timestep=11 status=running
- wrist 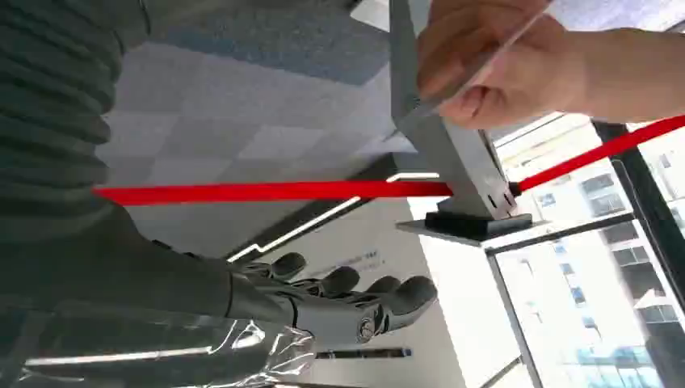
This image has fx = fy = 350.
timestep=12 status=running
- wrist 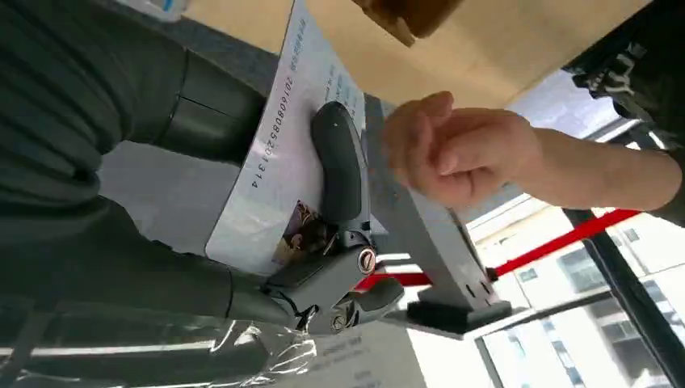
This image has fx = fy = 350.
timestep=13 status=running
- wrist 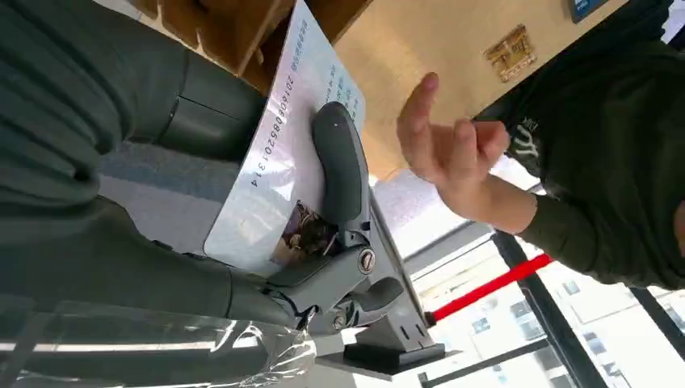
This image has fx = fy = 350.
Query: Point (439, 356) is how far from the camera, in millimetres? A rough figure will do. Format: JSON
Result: {"estimate_mm": 1069}
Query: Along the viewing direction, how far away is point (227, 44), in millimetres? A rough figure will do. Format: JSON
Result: {"estimate_mm": 228}
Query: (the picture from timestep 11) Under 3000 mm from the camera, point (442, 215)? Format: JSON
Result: {"estimate": true}
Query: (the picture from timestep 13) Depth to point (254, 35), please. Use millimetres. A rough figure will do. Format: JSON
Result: {"estimate_mm": 208}
